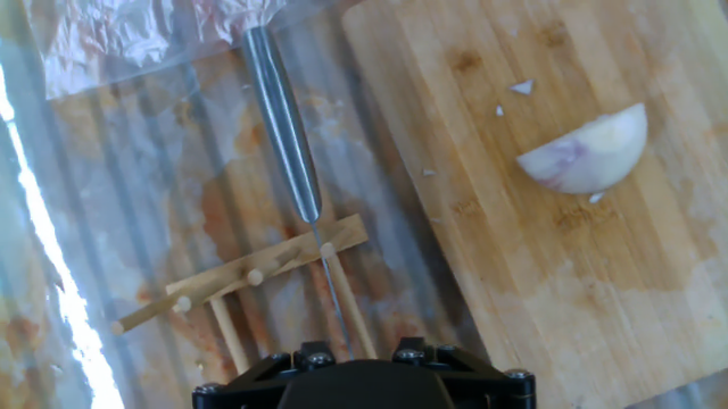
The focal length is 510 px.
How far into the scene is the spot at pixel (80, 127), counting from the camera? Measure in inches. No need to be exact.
16 in

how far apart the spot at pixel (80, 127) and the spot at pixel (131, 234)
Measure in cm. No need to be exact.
9 cm

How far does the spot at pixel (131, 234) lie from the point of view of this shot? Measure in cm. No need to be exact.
41 cm

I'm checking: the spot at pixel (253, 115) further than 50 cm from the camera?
nope

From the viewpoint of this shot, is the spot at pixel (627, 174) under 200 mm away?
nope

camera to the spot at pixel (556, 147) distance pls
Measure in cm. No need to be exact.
33 cm

